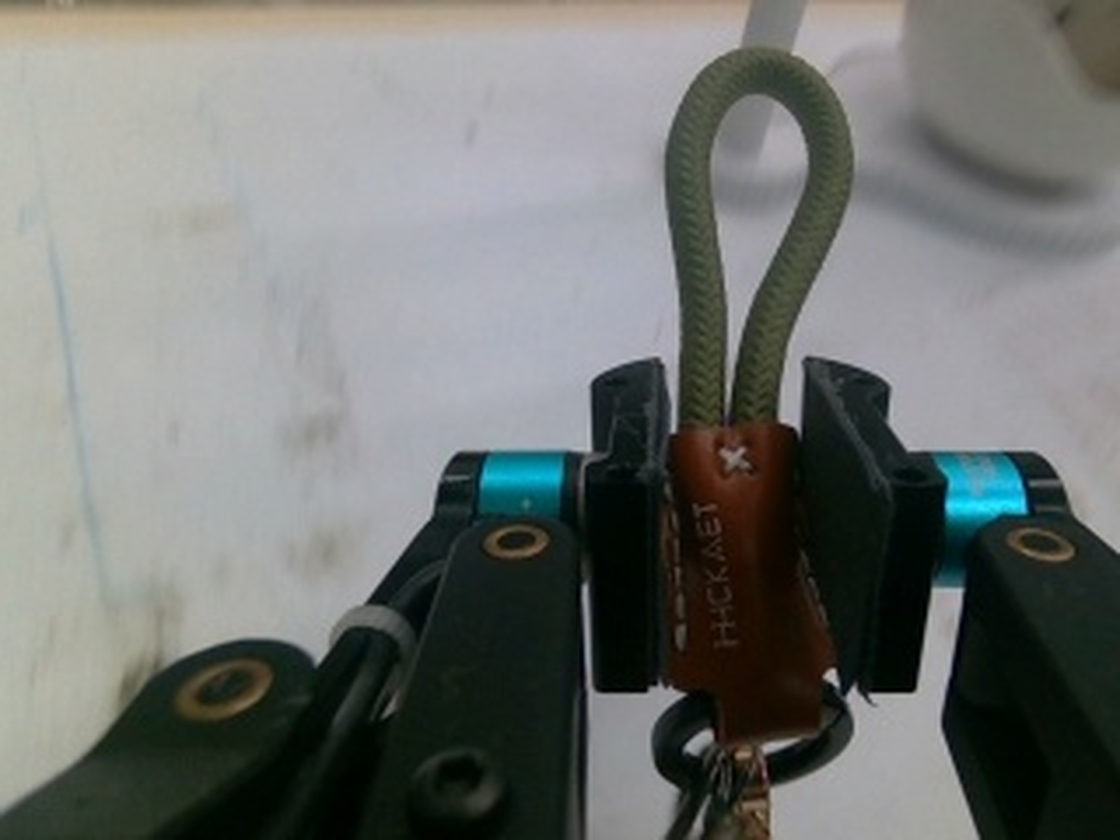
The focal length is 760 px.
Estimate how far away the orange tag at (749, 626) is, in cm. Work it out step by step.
True span ≈ 4.1 cm
Opposite edges: (749, 425), (749, 740)
Span in pixels = 740 - 425 = 315 px
Depth = focal length · true span / span in pixels = 760 · 4.1 / 315 = 9.9 cm
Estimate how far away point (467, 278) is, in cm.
25.4
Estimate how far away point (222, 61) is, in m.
0.311
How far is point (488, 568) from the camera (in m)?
0.071
